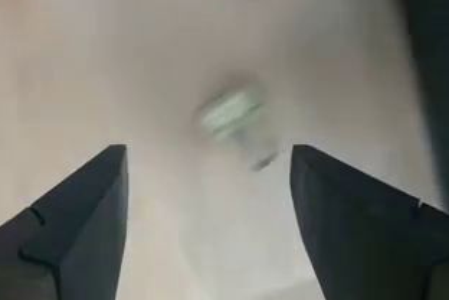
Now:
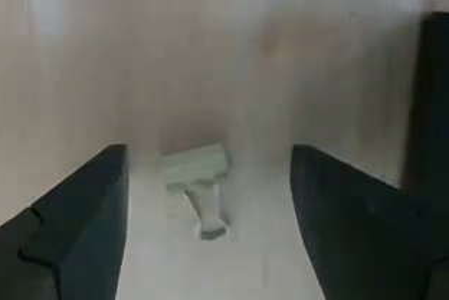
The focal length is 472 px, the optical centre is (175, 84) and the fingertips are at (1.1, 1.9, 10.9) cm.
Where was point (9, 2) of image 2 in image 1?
[42, 29]
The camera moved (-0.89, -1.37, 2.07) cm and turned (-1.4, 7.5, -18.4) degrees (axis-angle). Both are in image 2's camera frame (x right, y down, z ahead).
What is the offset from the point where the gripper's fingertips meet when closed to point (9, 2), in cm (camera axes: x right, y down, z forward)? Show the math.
Same point in image 1: (42, 29)
Lens distortion: small
With the camera's turn undone = (42, 29) rotated by (1.4, -7.5, 18.4) degrees = (1, -37)
Disparity in y = -37 - 2 = -39 px
Pixels from centre = -37 - 84 = -121 px
Depth = (focal length * move down - pixels from centre * move ahead) / disparity = (472 * (-1.37) - (-121) * 2.07) / (-39) = (-646.64 - (-250.47)) / (-39) = -396.17 / (-39) = 10.2 cm
Right of the camera = (x - centre x) * depth / focal length = (9 - 175) * 10.2 / 472 = -3.6 cm
Down from the camera = (y - centre y) * depth / focal length = (2 - 84) * 10.2 / 472 = -1.8 cm
From the fingertips = (right, down, depth) - fingertips = (-3.6, -1.8, 10.2) - (1.1, 1.9, 10.9) = (-4.7, -3.7, -0.7) cm
Between the fingers? no
